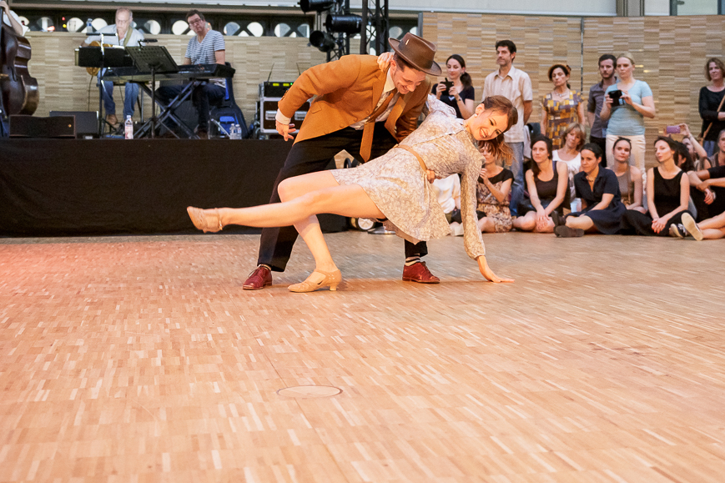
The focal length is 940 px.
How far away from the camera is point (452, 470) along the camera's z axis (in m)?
1.54

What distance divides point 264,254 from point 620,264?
76.4 inches

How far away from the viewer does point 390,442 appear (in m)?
1.71

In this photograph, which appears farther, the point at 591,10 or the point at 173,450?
the point at 591,10

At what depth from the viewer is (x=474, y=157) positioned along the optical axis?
3903mm

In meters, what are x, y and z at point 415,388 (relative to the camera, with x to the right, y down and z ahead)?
(0.12, 0.32, 2.12)

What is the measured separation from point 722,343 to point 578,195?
4724 mm

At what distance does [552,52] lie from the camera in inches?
386

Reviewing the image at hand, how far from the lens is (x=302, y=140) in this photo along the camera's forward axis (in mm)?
3949

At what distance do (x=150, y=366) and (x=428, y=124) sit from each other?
6.08 feet

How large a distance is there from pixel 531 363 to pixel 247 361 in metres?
0.72

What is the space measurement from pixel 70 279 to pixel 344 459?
120 inches

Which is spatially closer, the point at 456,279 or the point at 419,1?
the point at 456,279

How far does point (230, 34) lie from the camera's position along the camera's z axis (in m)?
12.9

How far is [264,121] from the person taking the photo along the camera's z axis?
11.4 meters

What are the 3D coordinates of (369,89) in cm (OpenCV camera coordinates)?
(3, -62, 382)

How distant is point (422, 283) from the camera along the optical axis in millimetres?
4089

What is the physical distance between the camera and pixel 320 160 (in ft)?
13.0

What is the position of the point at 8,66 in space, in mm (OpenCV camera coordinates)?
(-3397, -1704, 9419)

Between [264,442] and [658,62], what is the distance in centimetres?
871

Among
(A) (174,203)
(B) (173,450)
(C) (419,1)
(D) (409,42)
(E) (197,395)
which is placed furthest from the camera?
(C) (419,1)

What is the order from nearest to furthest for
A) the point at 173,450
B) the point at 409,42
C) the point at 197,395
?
1. the point at 173,450
2. the point at 197,395
3. the point at 409,42

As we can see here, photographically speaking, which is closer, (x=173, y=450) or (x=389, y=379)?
(x=173, y=450)
